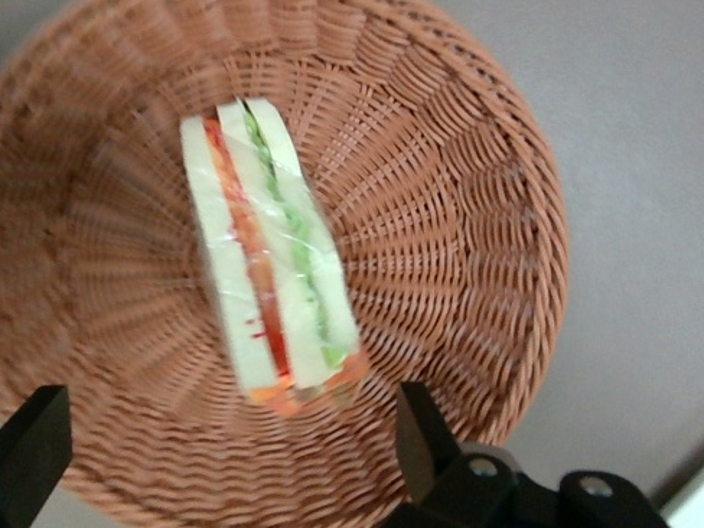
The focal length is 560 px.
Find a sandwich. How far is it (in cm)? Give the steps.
Location: (279, 295)
Endpoints: (210, 271), (333, 239)
Size in pixels = √((333 − 210)² + (271 − 239)²) = 127 px
True size ≈ 4.9 cm
Distance from the camera = focal length × true size / size in pixels = 560 × 4.9 / 127 = 21.6 cm
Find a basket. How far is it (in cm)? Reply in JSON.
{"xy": [77, 273], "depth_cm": 30.1}
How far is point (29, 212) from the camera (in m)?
0.283
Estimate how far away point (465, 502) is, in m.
0.095
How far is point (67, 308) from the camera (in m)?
0.303
